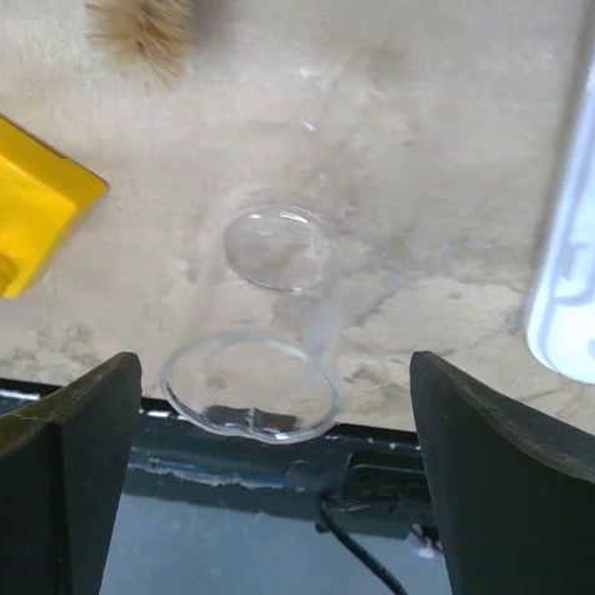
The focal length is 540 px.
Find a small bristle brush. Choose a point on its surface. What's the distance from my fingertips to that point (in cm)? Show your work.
Where the fingertips would meet: at (274, 361), depth ≈ 15.0 cm
Small bristle brush: at (140, 27), depth ≈ 15.8 cm
Ahead = object depth - fingertip depth = 15.8 - 15.0 = 0.8 cm
Right of the fingertips ≈ -4.0 cm
Down from the fingertips ≈ -9.7 cm
Straight-line distance = sqrt(ahead^2 + right^2 + down^2) = sqrt(0.8^2 + (-4.0)^2 + (-9.7)^2) = 10.5 cm
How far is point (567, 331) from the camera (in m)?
0.204
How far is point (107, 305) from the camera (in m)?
0.254
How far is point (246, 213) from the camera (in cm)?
20.5
